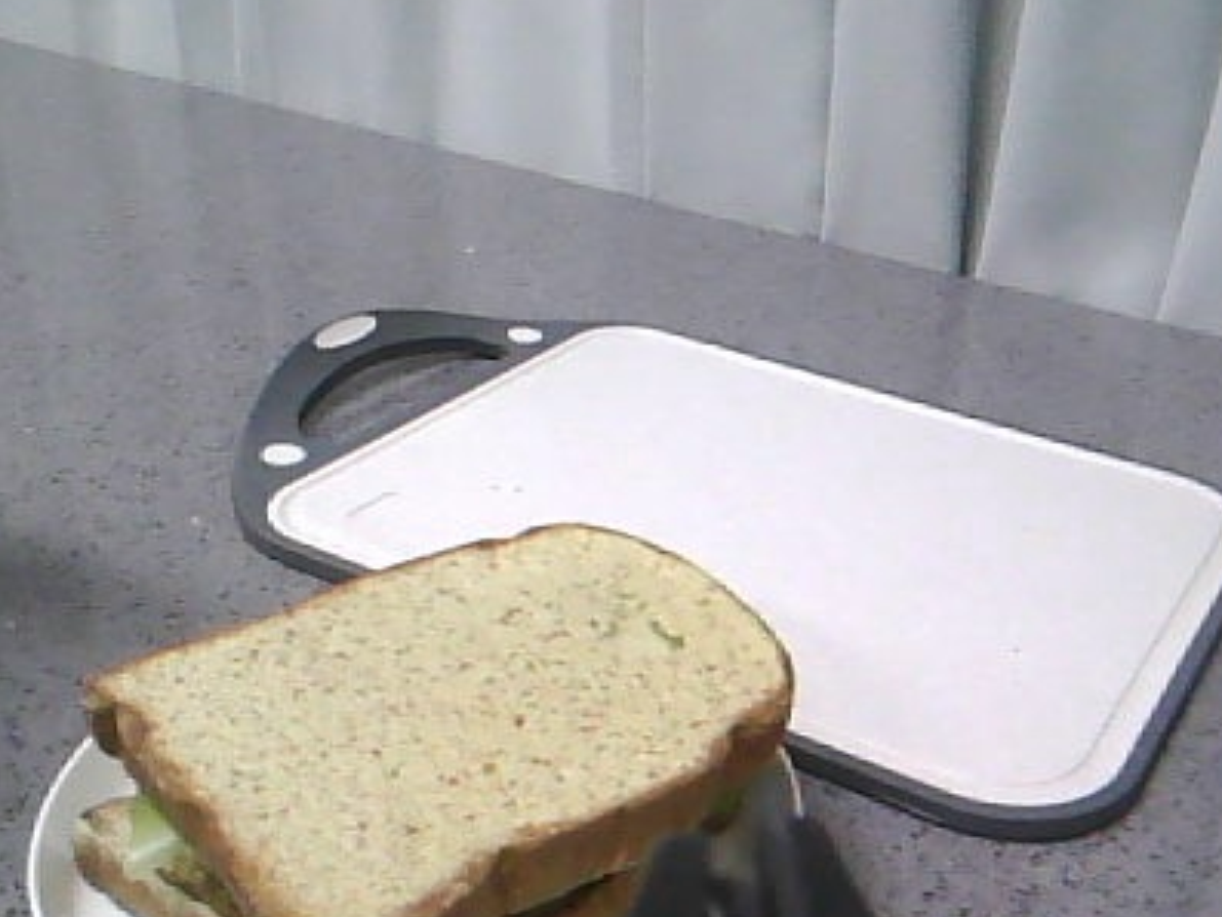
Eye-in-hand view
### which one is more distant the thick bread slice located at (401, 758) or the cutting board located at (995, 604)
cutting board

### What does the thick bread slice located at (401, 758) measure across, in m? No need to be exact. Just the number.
0.14

